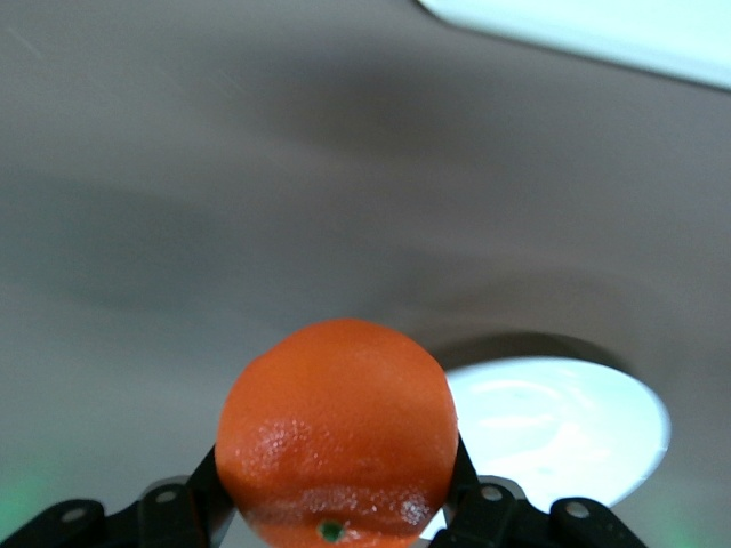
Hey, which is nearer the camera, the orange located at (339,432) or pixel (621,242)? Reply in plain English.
Depth-wise, of the orange located at (339,432) and pixel (621,242), the nearer is the orange located at (339,432).
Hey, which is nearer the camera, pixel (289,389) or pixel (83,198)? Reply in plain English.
Depth-wise, of pixel (289,389) and pixel (83,198), the nearer is pixel (289,389).
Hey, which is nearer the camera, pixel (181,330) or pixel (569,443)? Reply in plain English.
Depth-wise, of pixel (181,330) and pixel (569,443), the nearer is pixel (181,330).
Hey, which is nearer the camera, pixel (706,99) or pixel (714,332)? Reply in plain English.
Depth-wise, of pixel (706,99) and pixel (714,332), the nearer is pixel (706,99).
